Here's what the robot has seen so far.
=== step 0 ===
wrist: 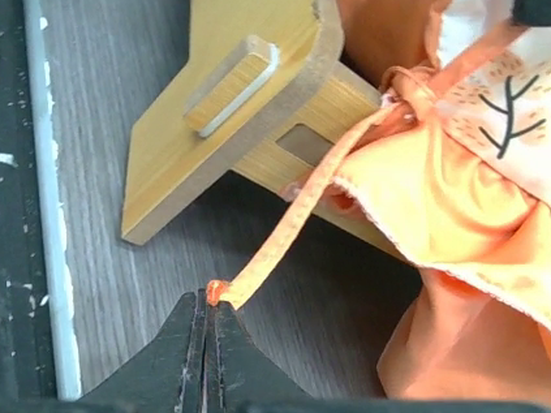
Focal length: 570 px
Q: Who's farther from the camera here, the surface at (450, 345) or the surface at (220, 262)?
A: the surface at (220, 262)
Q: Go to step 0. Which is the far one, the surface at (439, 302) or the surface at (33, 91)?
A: the surface at (33, 91)
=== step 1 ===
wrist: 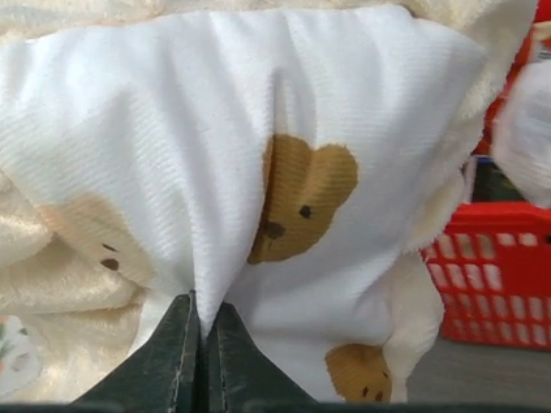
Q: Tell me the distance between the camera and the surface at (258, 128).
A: 136 millimeters
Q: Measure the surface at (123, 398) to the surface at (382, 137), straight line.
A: 95 millimeters
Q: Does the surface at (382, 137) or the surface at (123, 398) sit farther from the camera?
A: the surface at (382, 137)
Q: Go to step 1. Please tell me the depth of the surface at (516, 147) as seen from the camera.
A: 541 millimeters
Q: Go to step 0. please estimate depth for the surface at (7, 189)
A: 197 millimeters
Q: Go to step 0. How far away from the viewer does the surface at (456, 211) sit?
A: 188 millimeters
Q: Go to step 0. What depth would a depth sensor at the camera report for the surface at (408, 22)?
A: 194 millimeters
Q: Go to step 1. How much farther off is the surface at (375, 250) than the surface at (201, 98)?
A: 26 millimeters
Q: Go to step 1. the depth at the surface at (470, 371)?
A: 588 millimeters
